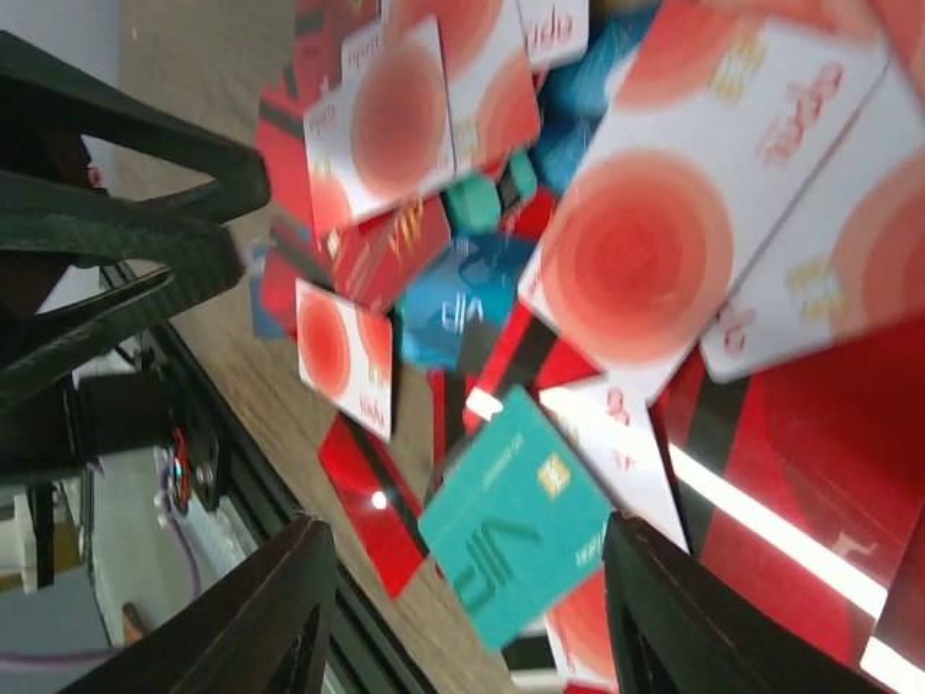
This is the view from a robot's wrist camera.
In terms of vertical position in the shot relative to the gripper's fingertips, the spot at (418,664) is further down.
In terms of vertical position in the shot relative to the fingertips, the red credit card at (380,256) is further up.
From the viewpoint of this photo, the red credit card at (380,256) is 22.8 cm away.
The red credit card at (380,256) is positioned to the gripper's left.
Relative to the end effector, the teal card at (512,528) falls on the right.
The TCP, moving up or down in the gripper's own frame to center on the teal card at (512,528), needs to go 6.0 cm down.
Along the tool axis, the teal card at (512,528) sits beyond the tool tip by 7.0 cm.
